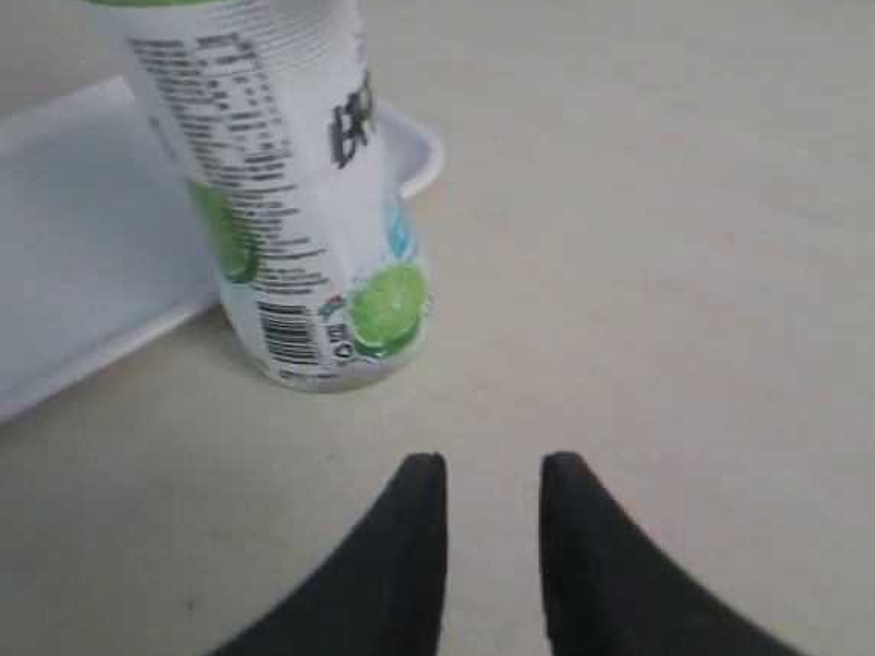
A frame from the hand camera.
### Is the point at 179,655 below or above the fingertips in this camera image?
Below

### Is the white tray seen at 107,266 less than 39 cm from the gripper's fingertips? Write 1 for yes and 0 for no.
1

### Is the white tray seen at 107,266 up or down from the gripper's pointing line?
Down

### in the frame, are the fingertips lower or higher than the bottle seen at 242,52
Lower

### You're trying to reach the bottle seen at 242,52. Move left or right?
Left

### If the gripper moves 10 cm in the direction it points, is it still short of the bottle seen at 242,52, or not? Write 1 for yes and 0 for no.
0

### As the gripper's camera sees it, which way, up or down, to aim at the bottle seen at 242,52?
Up

